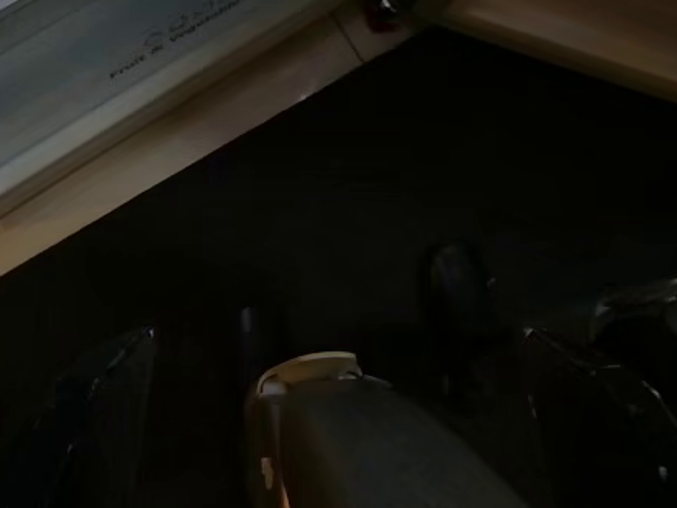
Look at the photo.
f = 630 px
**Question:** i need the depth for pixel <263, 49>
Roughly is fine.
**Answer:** 649 mm

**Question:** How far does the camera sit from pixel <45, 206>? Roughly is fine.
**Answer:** 623 mm

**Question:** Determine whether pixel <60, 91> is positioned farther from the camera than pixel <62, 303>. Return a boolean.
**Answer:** false

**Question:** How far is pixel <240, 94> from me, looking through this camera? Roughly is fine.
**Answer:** 666 mm

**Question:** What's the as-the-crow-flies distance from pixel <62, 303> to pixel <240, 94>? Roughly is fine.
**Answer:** 284 mm

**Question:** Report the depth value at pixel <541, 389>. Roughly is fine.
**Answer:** 102 mm

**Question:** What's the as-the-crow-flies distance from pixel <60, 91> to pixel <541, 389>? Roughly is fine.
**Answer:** 531 mm

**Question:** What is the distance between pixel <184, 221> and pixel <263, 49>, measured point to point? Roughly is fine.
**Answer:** 194 mm

